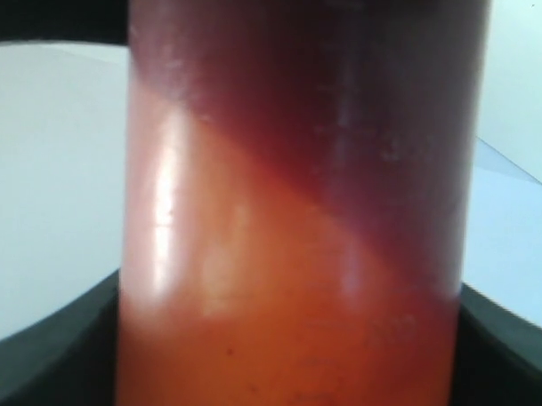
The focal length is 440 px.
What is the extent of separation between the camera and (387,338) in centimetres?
7.5

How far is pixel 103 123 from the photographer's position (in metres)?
0.326

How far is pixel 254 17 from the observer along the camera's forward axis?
6.5 cm

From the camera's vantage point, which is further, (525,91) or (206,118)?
(525,91)

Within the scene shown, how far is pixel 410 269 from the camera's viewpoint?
2.99 inches

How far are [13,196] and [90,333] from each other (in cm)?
26.6

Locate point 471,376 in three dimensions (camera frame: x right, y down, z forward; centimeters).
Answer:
(3.8, 3.3, 8.6)

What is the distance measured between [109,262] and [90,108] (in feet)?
0.377

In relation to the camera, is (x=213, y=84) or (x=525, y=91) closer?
(x=213, y=84)

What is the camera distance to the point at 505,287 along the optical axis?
36.3 centimetres

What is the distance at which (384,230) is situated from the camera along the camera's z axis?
7.2 centimetres

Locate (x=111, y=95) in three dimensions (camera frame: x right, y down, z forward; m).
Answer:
(-0.121, -0.082, 0.332)

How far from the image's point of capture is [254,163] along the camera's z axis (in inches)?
2.69

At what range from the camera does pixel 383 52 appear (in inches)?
2.65

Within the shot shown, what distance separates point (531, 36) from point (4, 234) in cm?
35.6

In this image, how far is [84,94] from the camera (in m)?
0.327

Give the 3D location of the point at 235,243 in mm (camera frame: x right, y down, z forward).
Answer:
(-6, 7, 70)

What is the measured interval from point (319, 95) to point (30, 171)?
29.8 centimetres

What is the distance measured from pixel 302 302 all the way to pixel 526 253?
369mm

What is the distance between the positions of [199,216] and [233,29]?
3.0cm

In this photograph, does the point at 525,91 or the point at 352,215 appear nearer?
the point at 352,215
